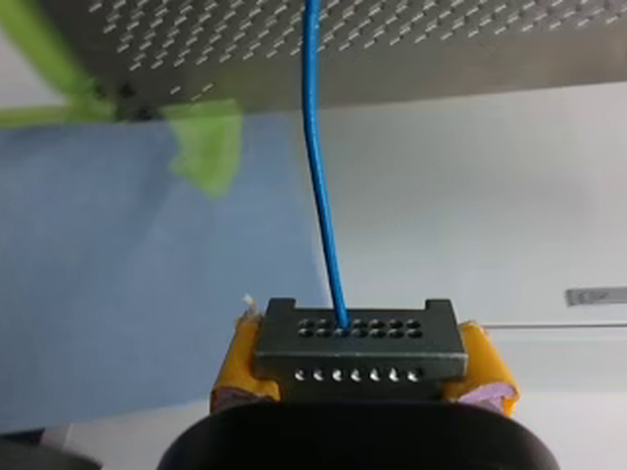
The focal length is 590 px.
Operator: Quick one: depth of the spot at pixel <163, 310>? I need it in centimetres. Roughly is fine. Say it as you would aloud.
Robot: eighty-five centimetres
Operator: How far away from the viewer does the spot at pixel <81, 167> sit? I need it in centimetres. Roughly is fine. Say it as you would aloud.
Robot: seventy-three centimetres
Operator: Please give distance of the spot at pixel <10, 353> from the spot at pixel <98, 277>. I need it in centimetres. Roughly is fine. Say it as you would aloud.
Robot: nineteen centimetres
